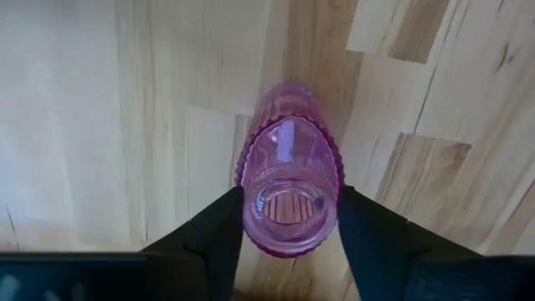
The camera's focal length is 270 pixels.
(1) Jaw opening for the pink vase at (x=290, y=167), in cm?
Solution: 4.6 cm
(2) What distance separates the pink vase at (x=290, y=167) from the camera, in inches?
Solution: 4.2 in
